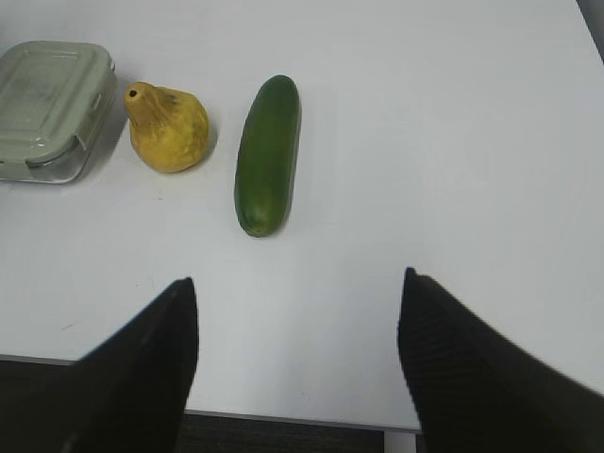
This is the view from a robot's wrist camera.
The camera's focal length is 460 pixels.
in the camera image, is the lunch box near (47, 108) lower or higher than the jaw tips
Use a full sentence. The lunch box near (47, 108) is higher in the camera image.
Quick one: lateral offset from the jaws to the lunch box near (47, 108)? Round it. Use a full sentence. I need to move sideways to line up with the lunch box near (47, 108), and the move is 20 cm to the left.
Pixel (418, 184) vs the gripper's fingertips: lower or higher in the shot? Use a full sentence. Pixel (418, 184) is higher in the shot.
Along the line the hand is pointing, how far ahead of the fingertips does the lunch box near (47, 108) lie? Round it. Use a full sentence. The remaining forward travel before the fingers are even with the lunch box near (47, 108) is 29 cm.
